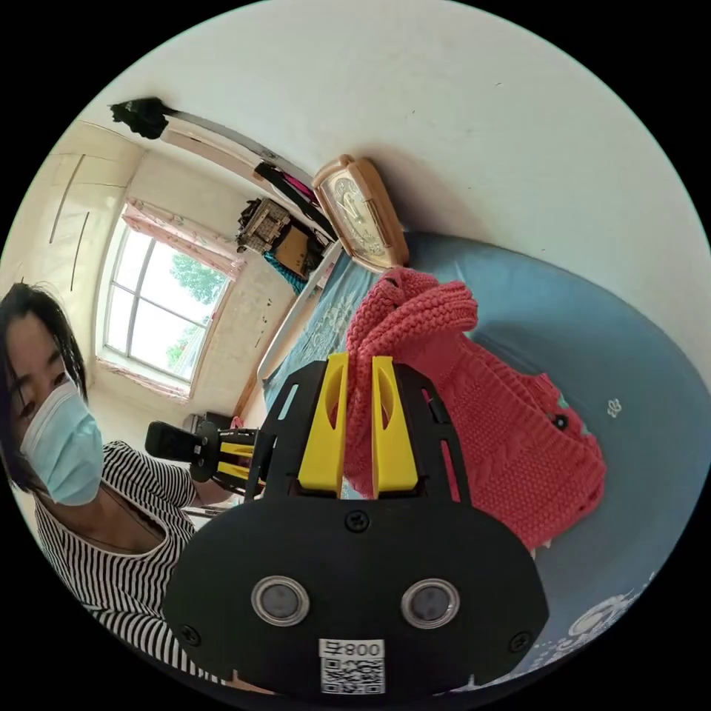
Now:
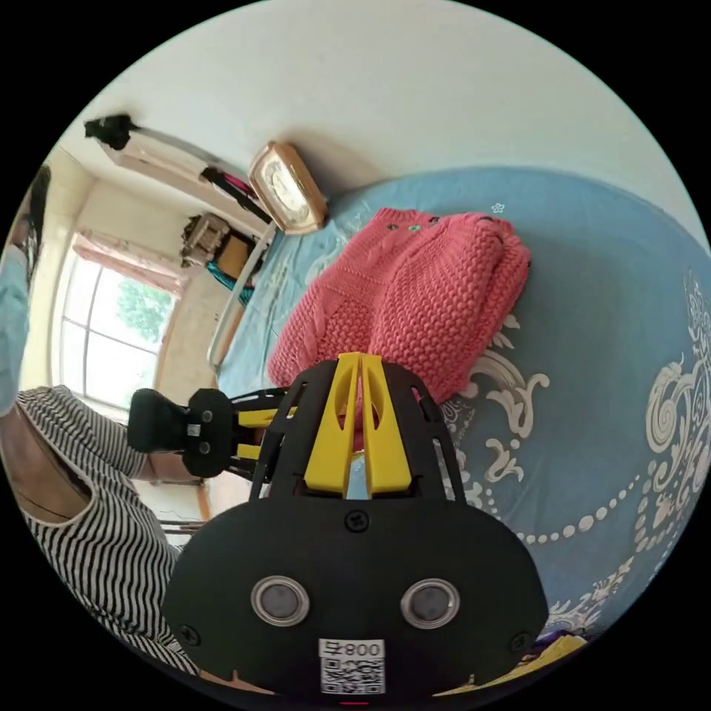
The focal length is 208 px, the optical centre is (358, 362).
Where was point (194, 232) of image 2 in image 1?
[252, 219]
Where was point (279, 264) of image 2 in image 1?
[342, 298]
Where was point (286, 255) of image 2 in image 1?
[351, 290]
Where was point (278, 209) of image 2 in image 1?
[346, 231]
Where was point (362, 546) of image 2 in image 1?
on the gripper
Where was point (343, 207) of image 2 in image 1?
[428, 260]
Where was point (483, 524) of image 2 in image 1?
on the gripper
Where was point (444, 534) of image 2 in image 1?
on the gripper
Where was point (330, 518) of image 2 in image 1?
on the gripper
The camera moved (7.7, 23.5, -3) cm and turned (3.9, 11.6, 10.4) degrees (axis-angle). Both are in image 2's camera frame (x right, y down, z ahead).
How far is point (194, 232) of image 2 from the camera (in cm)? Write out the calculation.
In image 1: (252, 219)
Lens distortion: too large to triangulate
Depth: about 130.8 cm
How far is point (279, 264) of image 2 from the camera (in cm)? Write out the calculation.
In image 1: (342, 298)
Lens distortion: too large to triangulate
Depth: about 74.8 cm
